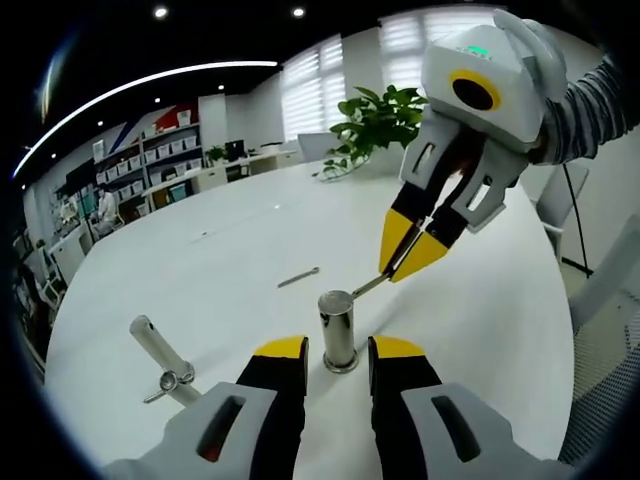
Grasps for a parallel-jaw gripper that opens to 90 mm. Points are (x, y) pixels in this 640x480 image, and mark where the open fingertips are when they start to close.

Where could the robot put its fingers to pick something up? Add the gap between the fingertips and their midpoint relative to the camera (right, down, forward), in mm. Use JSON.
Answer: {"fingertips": [[306, 337], [370, 332]], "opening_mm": 41, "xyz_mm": [4, 58, 127]}

